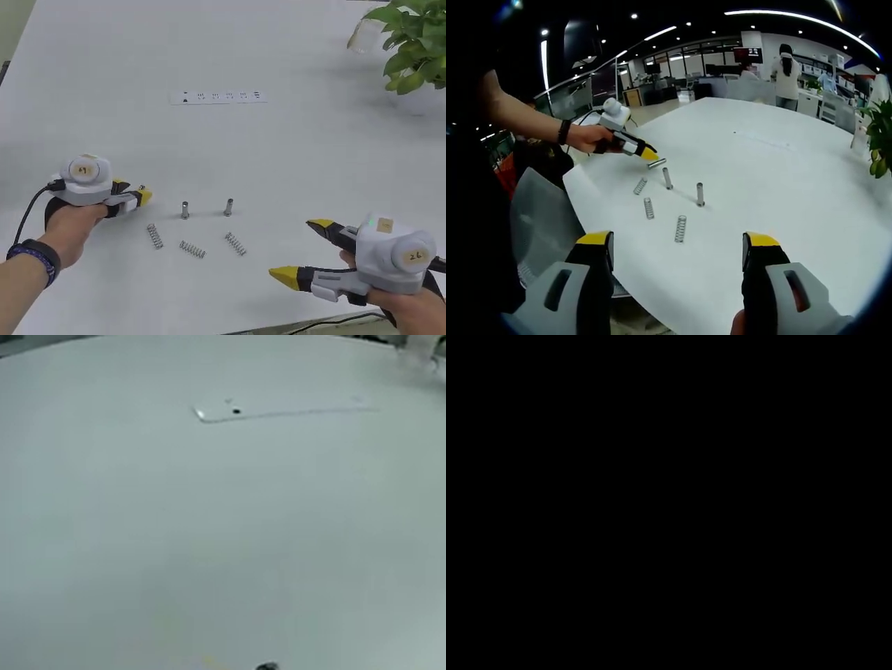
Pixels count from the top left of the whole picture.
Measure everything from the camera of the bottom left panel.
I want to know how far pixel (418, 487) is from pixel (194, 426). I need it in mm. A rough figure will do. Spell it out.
Two hundred forty-five millimetres.
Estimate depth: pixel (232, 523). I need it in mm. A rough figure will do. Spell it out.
Two hundred thirty-nine millimetres.
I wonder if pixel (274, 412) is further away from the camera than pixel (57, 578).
Yes.
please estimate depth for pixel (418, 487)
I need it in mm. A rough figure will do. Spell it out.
Two hundred ninety-four millimetres.
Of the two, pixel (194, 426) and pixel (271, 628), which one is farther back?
Pixel (194, 426).
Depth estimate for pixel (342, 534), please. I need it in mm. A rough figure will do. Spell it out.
Two hundred thirty-four millimetres.
